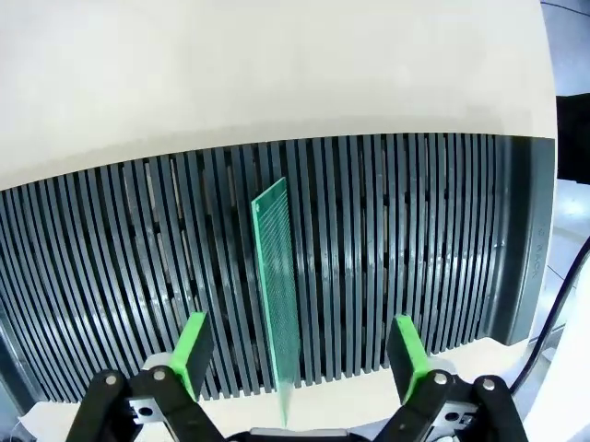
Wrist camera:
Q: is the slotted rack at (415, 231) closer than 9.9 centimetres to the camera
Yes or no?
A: No
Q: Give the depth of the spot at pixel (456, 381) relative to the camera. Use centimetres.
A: 10 centimetres
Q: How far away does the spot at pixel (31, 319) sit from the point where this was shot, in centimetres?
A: 18 centimetres
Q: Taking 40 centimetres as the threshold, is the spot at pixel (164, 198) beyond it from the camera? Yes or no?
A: No
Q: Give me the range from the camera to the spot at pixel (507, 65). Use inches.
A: 9 inches
